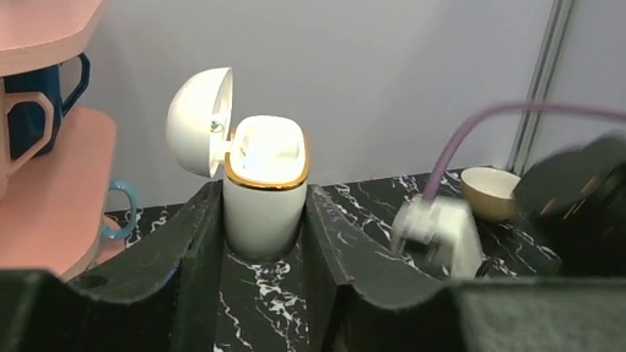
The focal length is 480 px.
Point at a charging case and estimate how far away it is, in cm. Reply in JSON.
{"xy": [264, 158], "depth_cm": 12.1}
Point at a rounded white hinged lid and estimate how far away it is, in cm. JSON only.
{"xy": [199, 112], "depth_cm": 11.8}
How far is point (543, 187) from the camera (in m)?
0.252
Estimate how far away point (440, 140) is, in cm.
96.3
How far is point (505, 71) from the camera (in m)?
0.951
